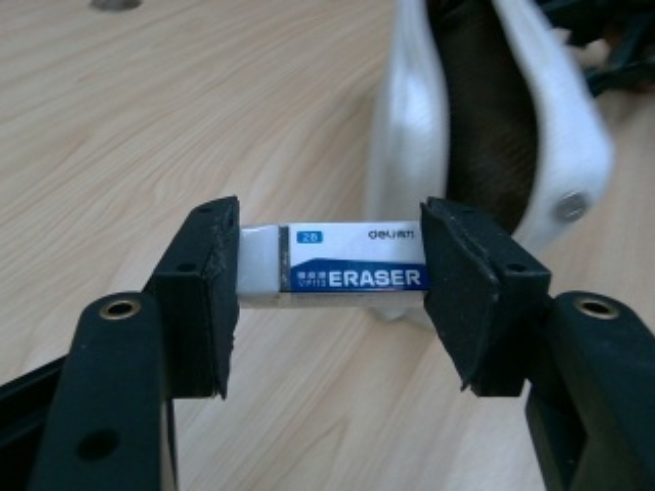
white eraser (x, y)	334,264
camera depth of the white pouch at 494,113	0.193 m
